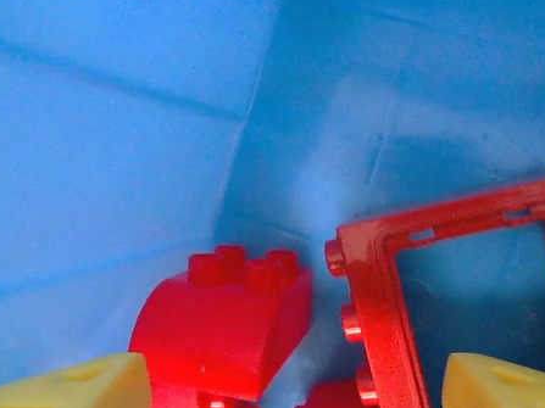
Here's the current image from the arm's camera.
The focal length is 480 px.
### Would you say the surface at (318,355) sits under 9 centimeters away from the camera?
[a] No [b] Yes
a

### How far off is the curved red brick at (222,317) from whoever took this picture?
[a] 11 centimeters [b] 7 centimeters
a

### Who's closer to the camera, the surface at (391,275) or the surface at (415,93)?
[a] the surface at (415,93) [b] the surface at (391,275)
b

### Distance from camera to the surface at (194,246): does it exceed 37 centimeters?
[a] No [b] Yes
a

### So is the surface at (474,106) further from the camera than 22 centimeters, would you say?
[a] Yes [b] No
b

